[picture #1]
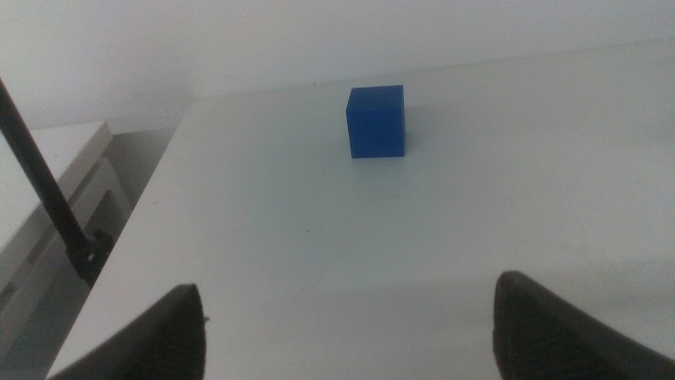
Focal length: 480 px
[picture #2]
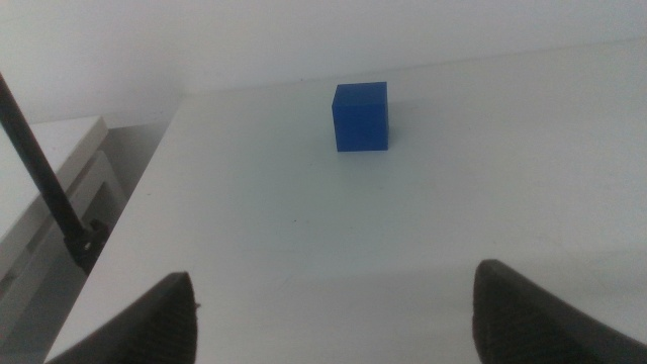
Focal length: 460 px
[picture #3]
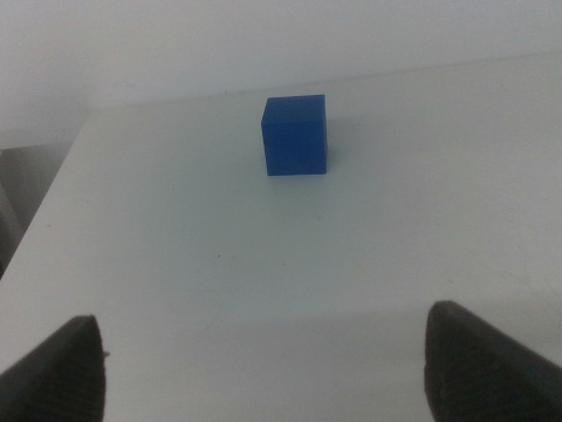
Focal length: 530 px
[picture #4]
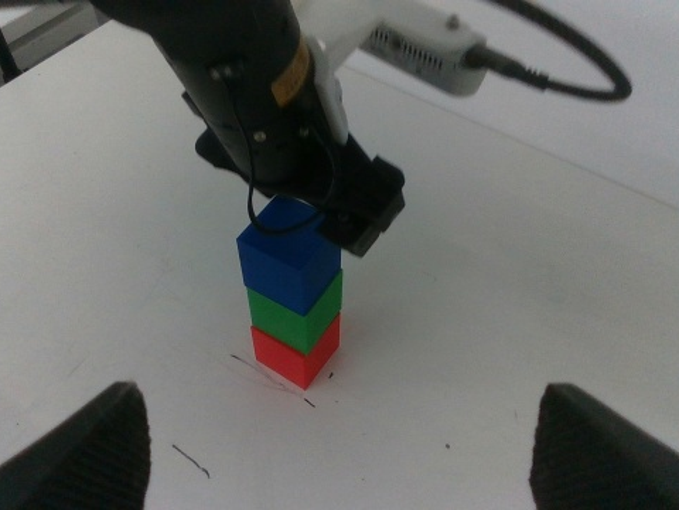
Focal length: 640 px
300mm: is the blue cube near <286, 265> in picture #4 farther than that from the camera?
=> Yes.
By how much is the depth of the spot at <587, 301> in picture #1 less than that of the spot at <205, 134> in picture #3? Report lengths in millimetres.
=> 248
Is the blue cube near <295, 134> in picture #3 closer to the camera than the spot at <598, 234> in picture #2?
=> No.
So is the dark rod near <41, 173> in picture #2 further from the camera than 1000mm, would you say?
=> No.
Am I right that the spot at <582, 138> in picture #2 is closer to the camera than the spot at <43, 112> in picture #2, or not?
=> Yes.
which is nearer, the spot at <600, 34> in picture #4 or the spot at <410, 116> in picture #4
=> spot at <600, 34> in picture #4
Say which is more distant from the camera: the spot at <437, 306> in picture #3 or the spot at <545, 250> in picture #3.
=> spot at <545, 250> in picture #3
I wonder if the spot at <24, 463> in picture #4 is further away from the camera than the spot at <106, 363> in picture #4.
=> No.
